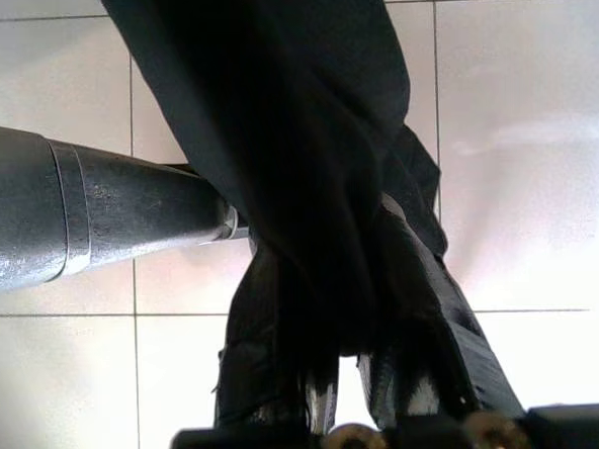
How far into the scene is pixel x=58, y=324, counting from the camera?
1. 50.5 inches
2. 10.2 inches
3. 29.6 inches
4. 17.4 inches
3.

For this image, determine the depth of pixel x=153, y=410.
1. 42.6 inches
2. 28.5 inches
2.

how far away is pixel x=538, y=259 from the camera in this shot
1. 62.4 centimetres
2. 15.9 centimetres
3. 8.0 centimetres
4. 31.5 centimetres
1.

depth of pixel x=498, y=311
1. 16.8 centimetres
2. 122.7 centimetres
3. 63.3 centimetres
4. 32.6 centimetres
3.

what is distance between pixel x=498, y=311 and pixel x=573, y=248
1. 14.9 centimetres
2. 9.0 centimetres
1.

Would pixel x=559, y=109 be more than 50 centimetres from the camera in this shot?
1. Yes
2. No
1.

